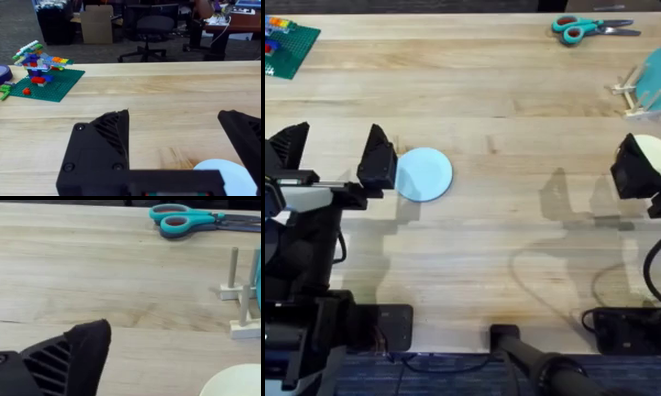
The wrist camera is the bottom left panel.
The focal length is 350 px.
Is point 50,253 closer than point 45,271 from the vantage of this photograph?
No

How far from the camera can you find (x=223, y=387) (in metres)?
0.32

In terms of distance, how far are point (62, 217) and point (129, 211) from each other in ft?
0.39

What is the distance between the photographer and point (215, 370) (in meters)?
0.35

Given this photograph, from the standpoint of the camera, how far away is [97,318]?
0.43m

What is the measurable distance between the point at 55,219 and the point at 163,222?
8.10 inches

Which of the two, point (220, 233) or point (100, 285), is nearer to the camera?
point (100, 285)

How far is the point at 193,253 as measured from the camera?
0.52 meters

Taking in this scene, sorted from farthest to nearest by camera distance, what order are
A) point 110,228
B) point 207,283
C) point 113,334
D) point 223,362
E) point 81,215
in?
point 81,215 > point 110,228 > point 207,283 > point 113,334 > point 223,362

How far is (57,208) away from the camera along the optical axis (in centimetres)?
67.6

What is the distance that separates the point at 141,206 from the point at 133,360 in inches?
94.96

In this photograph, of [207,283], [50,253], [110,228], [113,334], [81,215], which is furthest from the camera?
[81,215]

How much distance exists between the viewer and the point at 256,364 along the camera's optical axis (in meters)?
0.34

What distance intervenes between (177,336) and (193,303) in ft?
0.20

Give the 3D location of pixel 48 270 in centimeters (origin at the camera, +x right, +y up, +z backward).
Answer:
(-11.3, 3.8, -51.9)

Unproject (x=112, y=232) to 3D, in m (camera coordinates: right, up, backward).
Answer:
(-0.027, 0.108, -0.589)

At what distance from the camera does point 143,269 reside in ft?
1.64

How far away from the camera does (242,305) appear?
1.208ft

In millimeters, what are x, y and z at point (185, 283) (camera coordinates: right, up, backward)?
(74, 20, -465)

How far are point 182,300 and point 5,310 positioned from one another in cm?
21.7

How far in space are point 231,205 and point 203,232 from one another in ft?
3.29

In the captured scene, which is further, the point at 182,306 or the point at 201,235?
the point at 201,235

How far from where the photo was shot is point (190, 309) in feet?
1.39
